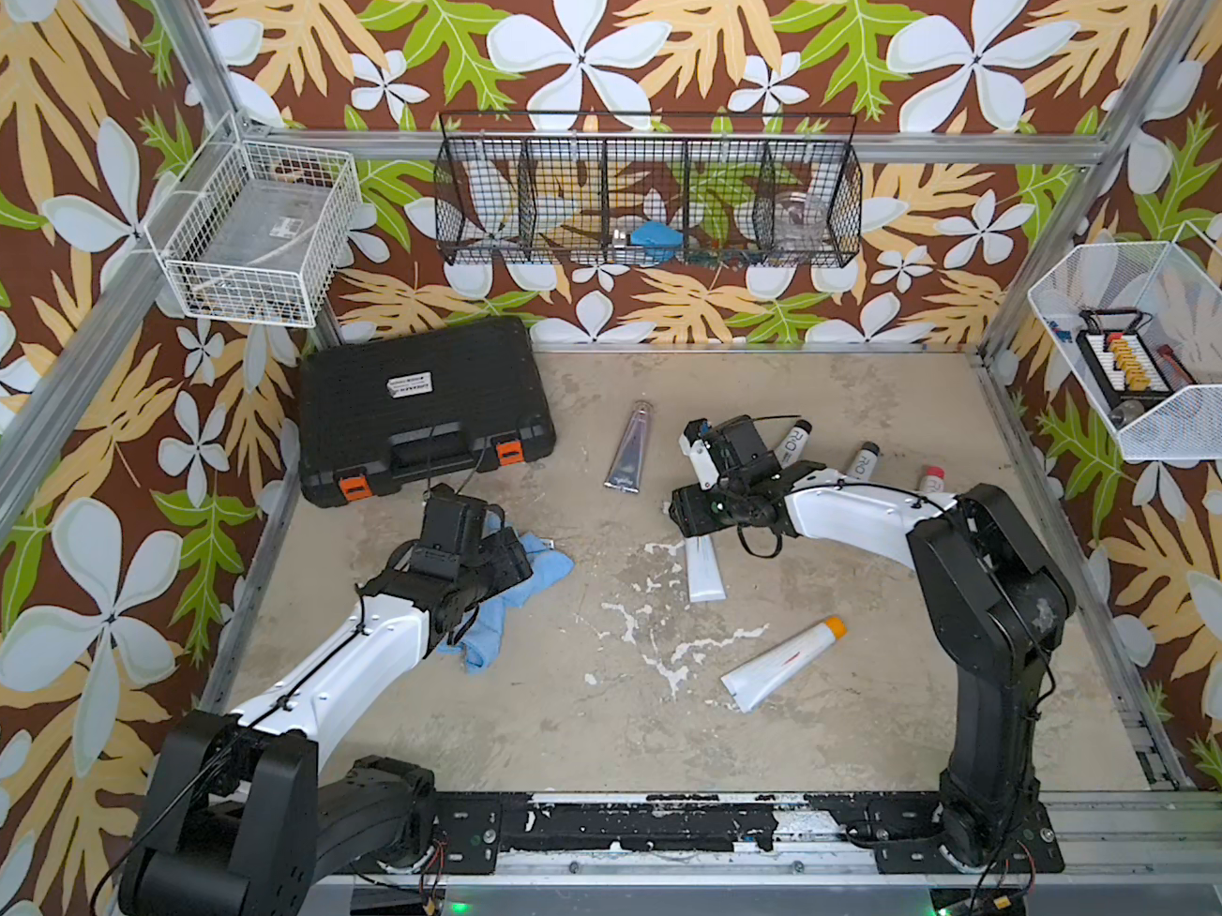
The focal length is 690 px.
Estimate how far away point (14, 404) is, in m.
0.605
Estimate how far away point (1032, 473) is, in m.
1.119
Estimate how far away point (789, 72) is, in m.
0.888
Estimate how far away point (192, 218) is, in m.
0.812
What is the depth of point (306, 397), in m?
1.084
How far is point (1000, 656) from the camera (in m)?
0.509
